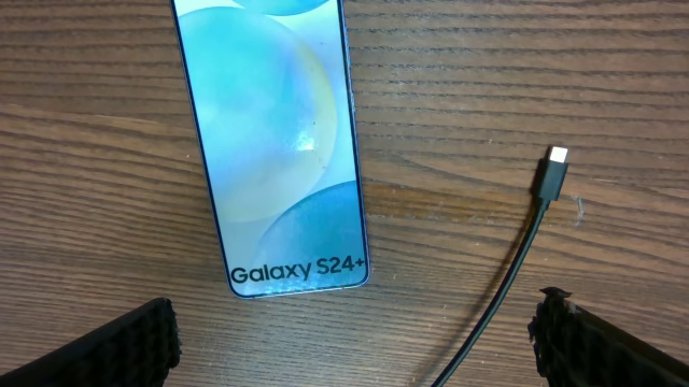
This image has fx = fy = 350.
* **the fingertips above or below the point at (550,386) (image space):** above
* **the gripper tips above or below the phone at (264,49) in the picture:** below
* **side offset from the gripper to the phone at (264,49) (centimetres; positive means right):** -3.6
